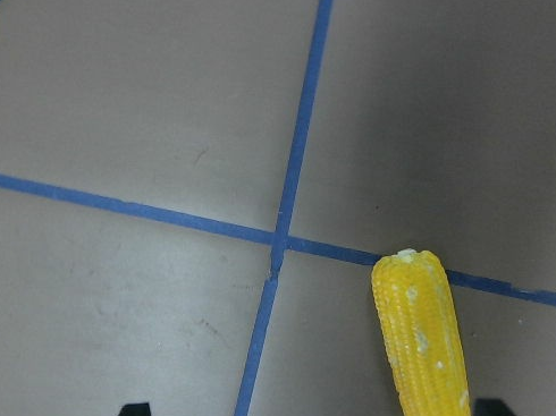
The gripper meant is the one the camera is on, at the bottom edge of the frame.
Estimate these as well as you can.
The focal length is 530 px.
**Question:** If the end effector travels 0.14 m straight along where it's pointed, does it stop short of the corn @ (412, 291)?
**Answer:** yes

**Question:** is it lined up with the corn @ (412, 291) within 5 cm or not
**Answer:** no

